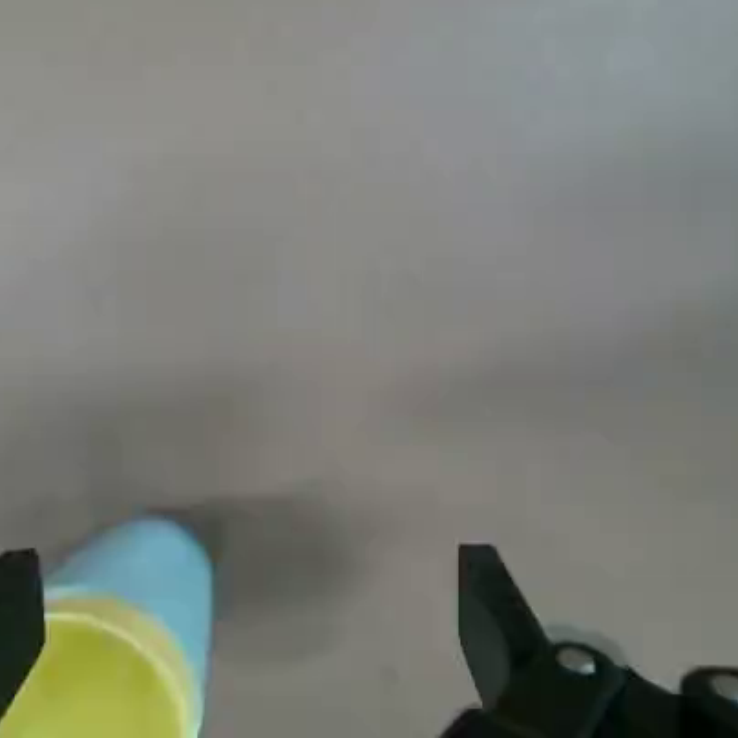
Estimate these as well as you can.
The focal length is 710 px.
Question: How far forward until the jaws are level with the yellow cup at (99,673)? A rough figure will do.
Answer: 0.05 metres

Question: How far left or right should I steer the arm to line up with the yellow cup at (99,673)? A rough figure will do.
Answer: left 0.05 metres

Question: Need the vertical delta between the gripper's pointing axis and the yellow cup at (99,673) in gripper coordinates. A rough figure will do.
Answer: down 0.07 metres

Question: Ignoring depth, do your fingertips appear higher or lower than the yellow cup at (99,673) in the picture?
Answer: higher

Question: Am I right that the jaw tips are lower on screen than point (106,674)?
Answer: no

